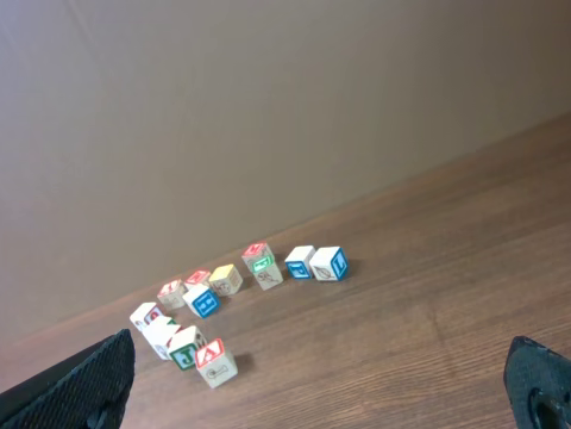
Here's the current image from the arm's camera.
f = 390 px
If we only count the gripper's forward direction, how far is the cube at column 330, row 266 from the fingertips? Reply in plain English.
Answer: Along the gripper's pointing direction, the cube at column 330, row 266 lies ahead of the fingertips by 30.5 centimetres.
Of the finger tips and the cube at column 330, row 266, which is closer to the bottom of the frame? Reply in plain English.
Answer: The finger tips are closer to the bottom edge than the cube at column 330, row 266.
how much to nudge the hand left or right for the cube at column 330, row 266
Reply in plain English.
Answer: The lateral offset of the cube at column 330, row 266 from the gripper fingertips is 0.9 centimetres to the right.
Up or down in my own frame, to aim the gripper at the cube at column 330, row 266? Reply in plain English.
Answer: In gripper coordinates, the vertical direction toward the cube at column 330, row 266 is down.
